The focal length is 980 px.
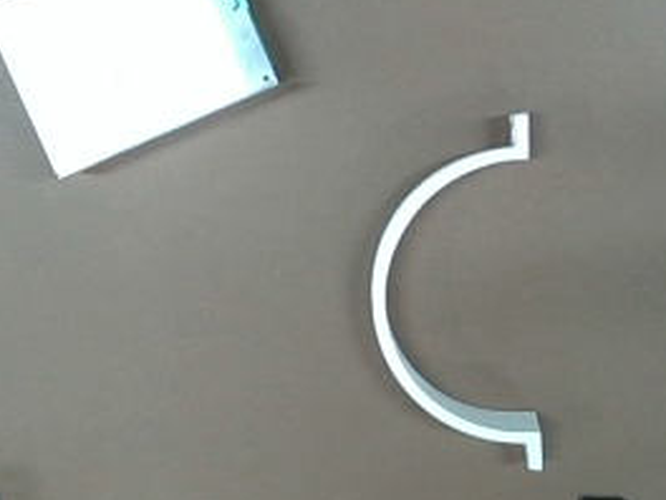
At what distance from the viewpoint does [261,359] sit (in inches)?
22.70

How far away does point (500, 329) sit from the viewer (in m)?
0.567

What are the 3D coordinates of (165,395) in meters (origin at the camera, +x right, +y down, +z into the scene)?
(-0.098, 0.084, 0.583)

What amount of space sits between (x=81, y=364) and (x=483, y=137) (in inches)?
10.55

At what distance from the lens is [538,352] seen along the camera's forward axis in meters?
0.569

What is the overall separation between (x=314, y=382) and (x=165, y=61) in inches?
7.99

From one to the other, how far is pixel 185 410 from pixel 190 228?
0.354ft

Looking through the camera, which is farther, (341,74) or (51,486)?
(51,486)

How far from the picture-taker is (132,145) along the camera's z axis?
0.521 m

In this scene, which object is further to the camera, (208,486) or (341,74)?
(208,486)

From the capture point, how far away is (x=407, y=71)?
21.44 inches

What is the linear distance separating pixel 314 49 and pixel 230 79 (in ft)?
0.194

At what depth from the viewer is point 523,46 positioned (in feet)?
1.770

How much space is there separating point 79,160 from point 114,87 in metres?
0.044

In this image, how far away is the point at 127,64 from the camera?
51.2 cm

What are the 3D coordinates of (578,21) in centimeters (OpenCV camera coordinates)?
(13.7, -12.8, 53.6)

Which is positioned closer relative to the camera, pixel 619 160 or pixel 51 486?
pixel 619 160

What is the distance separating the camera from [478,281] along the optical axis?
0.563m

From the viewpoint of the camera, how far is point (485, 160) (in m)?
0.526

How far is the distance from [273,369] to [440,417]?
10.0cm

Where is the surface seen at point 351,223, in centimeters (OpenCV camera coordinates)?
(1.1, -1.6, 56.0)
